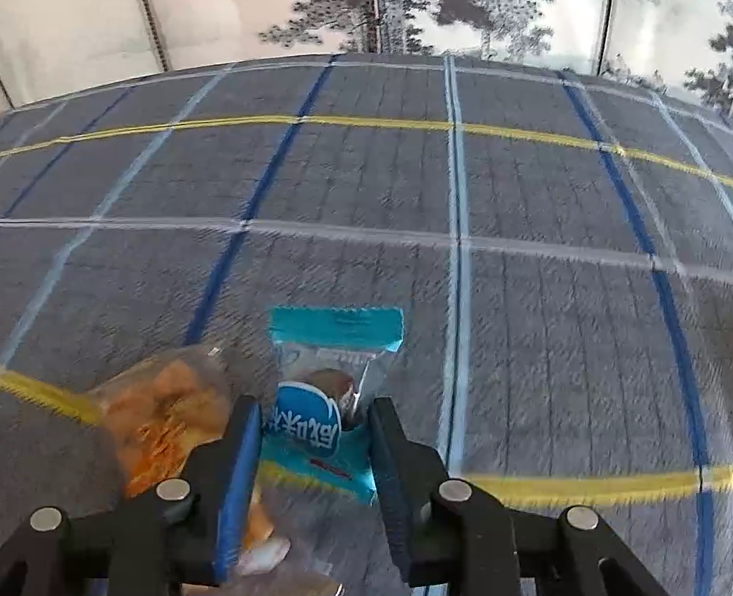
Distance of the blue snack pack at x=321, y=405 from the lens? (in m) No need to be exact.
0.10m.

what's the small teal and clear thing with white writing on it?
it's a small sealed packet that looks like a snack.

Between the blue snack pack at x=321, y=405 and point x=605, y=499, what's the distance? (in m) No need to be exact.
0.10m.

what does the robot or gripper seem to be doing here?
it seems to be picking up a small wrapped item or putting it down.

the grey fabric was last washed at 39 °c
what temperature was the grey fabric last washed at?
39 °c

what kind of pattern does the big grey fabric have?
plaid, with crossing stripes

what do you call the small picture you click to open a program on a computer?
an icon

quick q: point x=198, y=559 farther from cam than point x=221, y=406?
No.

